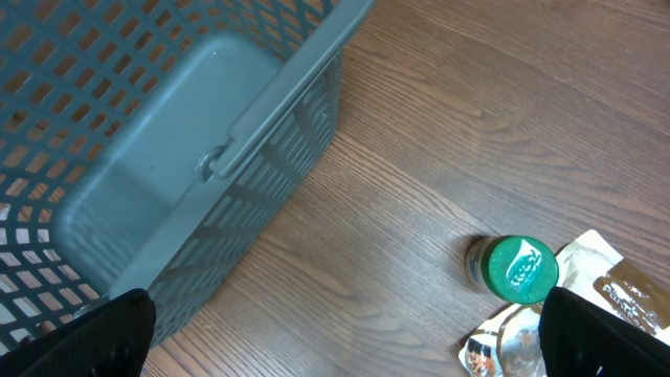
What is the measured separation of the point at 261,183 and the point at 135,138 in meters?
0.255

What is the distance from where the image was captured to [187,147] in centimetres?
43.3

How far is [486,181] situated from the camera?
424 millimetres

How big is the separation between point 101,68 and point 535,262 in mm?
486

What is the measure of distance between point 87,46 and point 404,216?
1.287ft

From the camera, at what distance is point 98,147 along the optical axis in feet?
1.354

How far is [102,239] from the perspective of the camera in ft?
1.366

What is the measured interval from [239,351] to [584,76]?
56.1 centimetres

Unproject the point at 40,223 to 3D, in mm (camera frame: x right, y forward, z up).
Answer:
(-348, 395, -40)

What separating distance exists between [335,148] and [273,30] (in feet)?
0.517

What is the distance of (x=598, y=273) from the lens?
1.230ft

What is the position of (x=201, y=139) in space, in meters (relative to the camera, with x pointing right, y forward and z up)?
(-0.172, 0.434, 0.064)

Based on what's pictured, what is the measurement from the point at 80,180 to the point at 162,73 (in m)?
0.167

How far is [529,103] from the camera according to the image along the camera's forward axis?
1.430 feet

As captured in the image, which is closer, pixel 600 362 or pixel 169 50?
pixel 600 362

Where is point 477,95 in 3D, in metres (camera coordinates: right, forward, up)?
(0.186, 0.444, 0.123)

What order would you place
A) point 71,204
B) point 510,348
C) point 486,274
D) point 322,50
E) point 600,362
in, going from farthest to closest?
point 71,204 → point 510,348 → point 486,274 → point 322,50 → point 600,362

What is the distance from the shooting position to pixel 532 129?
43.0cm

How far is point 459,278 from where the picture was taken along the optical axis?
408 mm

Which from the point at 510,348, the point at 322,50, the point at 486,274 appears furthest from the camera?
the point at 510,348

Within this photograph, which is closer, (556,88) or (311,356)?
(311,356)

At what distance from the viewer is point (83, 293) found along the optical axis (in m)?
0.371

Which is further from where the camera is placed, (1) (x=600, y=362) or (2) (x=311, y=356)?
(2) (x=311, y=356)
